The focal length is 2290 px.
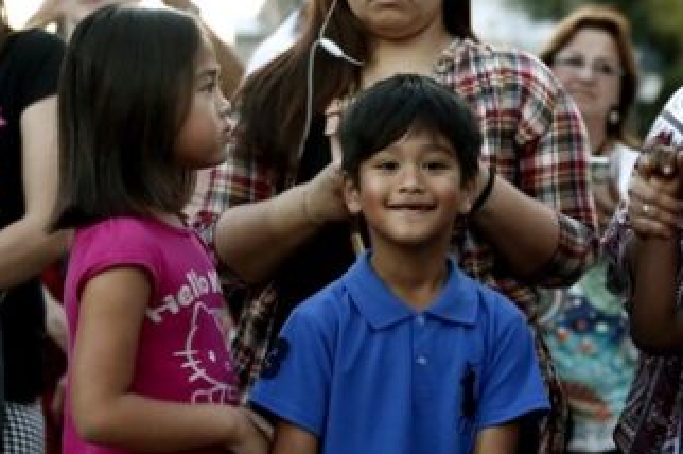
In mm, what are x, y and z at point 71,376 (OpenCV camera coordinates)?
(-499, 276, 4246)

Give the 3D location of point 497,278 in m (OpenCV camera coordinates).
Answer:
(0.32, 0.11, 4.71)

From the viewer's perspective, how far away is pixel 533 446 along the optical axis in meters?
4.37

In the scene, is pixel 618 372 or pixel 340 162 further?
pixel 618 372

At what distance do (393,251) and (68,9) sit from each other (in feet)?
9.31

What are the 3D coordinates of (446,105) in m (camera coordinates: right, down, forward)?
(0.19, -0.23, 4.23)

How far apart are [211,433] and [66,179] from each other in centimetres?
59

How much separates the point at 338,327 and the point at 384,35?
802 millimetres

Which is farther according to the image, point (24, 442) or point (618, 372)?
point (618, 372)

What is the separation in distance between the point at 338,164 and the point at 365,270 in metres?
0.25

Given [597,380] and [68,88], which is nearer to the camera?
[68,88]

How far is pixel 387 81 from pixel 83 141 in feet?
1.96

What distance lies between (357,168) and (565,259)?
60cm

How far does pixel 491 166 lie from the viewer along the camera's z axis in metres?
4.64

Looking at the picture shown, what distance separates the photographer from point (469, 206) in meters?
4.38

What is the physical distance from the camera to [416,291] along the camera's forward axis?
4.28 metres

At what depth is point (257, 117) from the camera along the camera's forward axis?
4844 mm

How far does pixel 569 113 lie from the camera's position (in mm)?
4807

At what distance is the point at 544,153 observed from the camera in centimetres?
477

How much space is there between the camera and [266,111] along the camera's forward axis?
4839 millimetres

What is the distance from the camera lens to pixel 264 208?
454 cm
